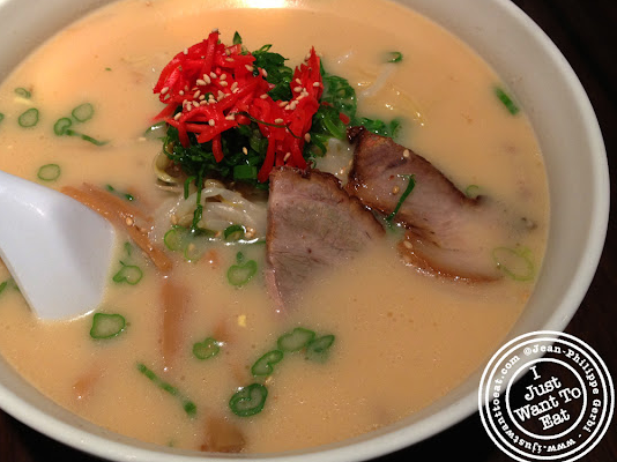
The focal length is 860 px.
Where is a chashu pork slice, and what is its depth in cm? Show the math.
Position in the image: (425, 209)
Edges: (349, 135), (499, 277)
Apparent size = √((499 − 349)² + (277 − 135)²) = 207 px
Actual size ≈ 6.3 cm
Distance = focal length × actual size ÷ apparent size = 860 × 6.3 ÷ 207 = 26.2 cm
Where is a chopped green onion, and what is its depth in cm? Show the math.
Position in the image: (168, 389)
Edges: (138, 364), (195, 412)
Apparent size = √((195 − 138)² + (412 − 364)²) = 75 px
Actual size ≈ 2.1 cm
Distance = focal length × actual size ÷ apparent size = 860 × 2.1 ÷ 75 = 24.1 cm
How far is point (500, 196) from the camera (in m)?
0.273
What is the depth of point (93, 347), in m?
0.247
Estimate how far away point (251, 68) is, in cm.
26.9
